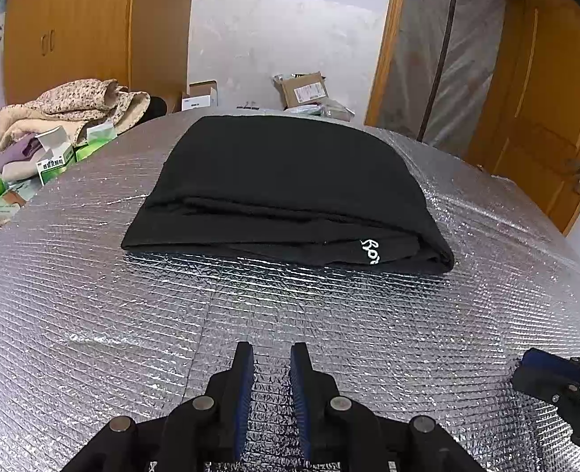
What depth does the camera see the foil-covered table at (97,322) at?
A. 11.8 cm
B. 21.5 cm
A
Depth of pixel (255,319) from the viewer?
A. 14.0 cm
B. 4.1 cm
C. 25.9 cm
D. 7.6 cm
A
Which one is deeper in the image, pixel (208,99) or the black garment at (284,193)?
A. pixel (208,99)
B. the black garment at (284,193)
A
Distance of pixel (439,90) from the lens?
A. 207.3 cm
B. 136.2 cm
B
